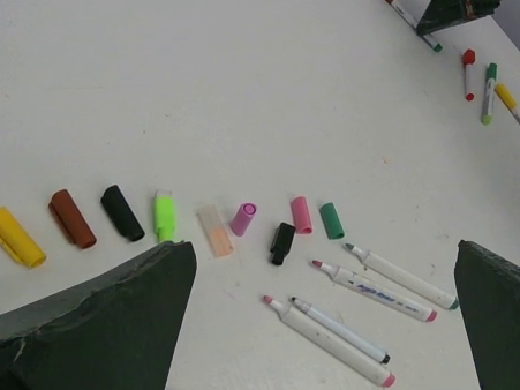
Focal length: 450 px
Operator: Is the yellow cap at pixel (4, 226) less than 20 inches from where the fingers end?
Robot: yes
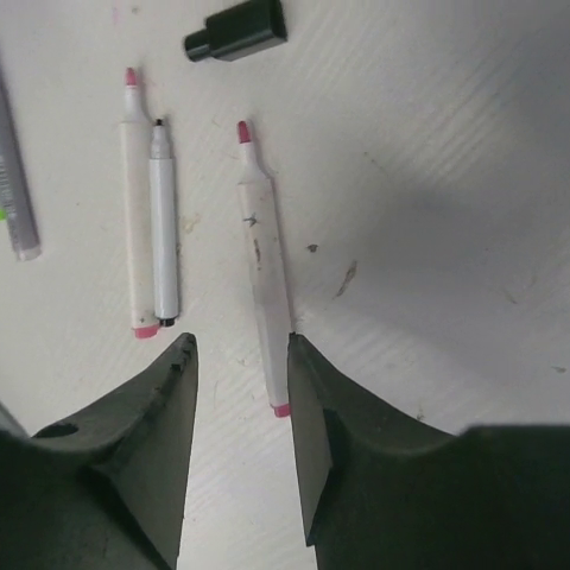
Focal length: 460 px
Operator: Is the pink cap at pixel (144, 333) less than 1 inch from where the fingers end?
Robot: no
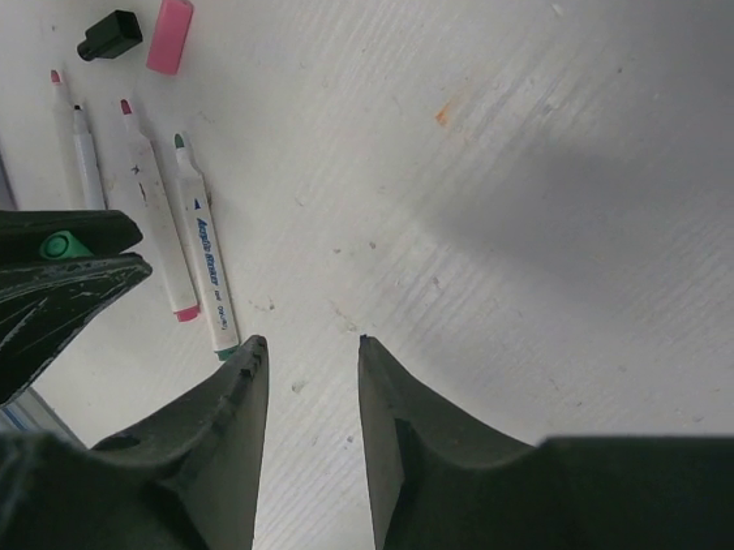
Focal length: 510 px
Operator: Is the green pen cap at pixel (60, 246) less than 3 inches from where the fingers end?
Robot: no
